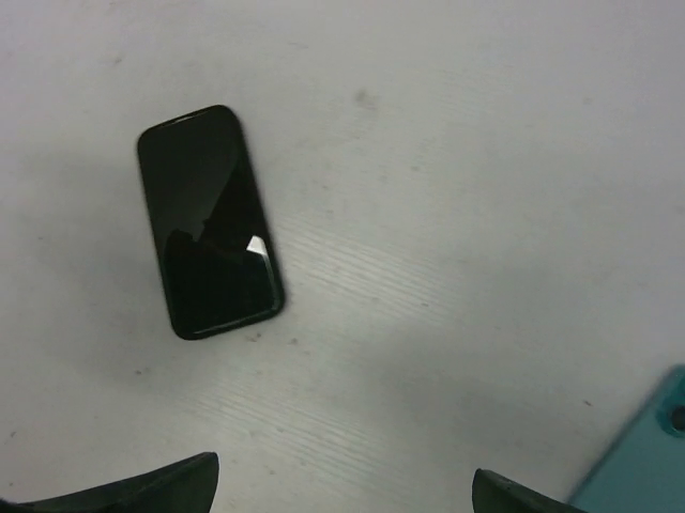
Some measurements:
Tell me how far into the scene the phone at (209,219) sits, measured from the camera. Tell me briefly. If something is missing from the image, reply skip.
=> Maybe 25.1 cm.
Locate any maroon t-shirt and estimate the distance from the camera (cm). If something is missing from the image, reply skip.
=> skip
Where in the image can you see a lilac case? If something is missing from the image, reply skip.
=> skip
